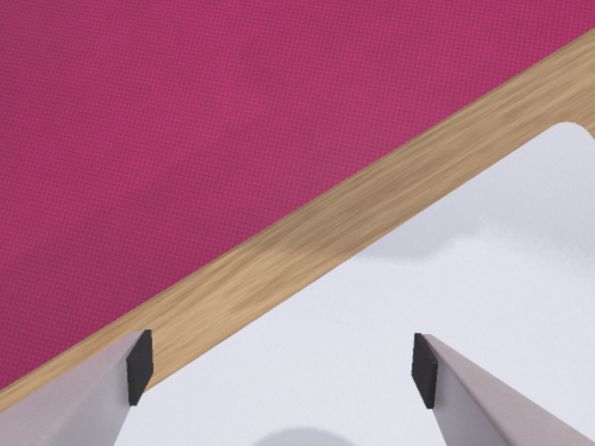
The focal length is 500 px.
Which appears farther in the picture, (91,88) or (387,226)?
(91,88)

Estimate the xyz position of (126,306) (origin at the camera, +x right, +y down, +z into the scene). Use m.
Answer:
(-0.391, 0.191, 1.144)

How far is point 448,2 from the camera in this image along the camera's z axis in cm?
125.4

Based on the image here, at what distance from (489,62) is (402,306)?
1.127 metres

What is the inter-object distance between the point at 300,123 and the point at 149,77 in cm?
41.1

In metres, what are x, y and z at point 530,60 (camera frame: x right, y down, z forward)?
(0.561, -0.393, 1.202)

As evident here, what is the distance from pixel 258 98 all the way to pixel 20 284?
2.367ft

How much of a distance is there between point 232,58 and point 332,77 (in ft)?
0.855

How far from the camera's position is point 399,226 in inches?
10.32

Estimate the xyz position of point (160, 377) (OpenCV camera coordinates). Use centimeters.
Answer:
(-7.0, 7.9, 25.6)

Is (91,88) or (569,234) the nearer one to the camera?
(569,234)

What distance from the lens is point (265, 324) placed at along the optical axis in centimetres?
25.6

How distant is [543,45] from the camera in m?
1.207

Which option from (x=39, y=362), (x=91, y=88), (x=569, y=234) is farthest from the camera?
(x=91, y=88)

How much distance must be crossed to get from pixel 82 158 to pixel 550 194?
3.906 ft

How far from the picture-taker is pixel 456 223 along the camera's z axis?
26.0cm

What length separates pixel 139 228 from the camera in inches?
46.60

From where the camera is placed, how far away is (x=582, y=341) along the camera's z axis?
242 millimetres

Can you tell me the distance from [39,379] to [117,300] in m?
0.936

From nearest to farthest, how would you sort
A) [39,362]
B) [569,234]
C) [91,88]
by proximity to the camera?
[569,234], [39,362], [91,88]

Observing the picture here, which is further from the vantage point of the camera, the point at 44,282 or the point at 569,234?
the point at 44,282

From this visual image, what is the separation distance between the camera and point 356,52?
1.243 metres

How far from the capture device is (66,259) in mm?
1181
